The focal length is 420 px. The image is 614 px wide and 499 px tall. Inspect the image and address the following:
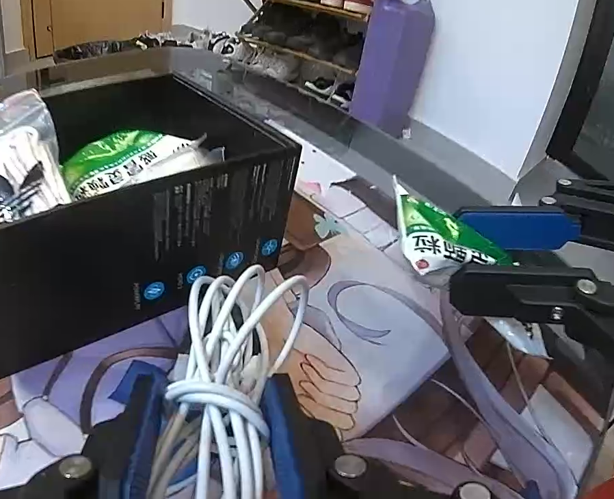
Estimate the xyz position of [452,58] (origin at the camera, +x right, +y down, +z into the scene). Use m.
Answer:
(0.576, -0.706, 1.398)

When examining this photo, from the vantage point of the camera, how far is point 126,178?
7.72 inches

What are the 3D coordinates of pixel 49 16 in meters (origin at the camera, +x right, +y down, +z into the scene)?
(-1.300, -1.316, 1.708)

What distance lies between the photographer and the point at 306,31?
156.7 centimetres

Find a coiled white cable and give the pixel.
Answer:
[217,405]

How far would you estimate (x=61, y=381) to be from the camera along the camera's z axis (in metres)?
0.146

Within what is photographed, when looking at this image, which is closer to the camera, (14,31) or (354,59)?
(354,59)

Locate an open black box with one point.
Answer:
[80, 262]

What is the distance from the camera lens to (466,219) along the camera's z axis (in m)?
0.175

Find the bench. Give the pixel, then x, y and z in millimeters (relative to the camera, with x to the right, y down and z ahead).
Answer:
(394,303), at (50, 29, 232)

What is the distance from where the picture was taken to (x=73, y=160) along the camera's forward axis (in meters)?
0.202

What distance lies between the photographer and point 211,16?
6.919ft

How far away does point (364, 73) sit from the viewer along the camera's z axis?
1.380 metres

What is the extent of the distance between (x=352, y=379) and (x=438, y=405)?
0.045m

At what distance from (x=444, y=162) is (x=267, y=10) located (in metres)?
1.018

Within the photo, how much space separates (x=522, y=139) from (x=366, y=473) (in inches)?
62.34

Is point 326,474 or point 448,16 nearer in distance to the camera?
point 326,474

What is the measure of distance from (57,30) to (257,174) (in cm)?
239.8

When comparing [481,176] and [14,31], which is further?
[14,31]

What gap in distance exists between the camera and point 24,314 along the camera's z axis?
0.413 ft
